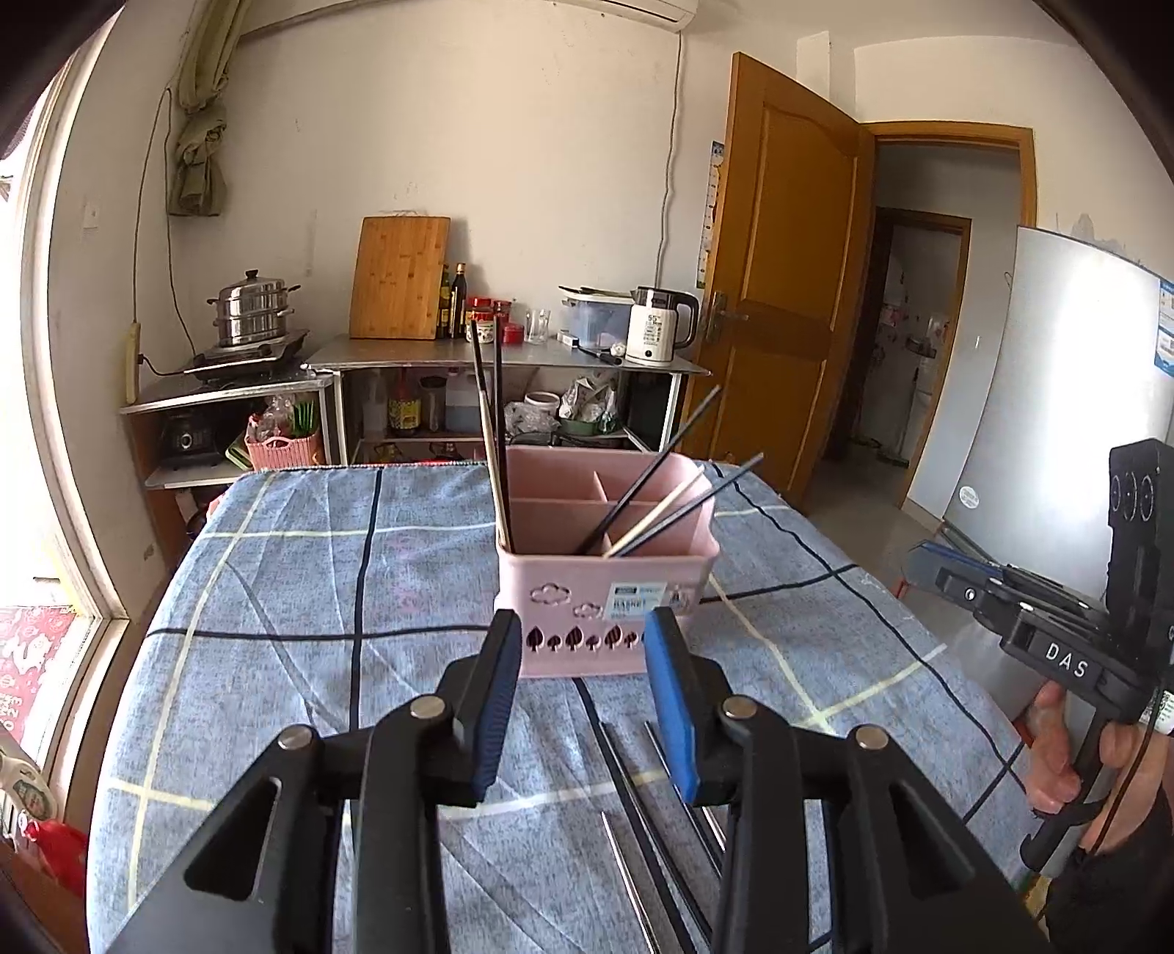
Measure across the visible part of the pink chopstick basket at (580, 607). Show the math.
Actual size ≈ 16.7 cm
Edges: (602, 673), (614, 451)
Size in the image = √((614 - 602)² + (673 - 451)²) = 222 px
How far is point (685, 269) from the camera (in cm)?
159.9
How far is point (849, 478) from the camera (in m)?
2.789
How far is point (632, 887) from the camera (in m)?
0.176
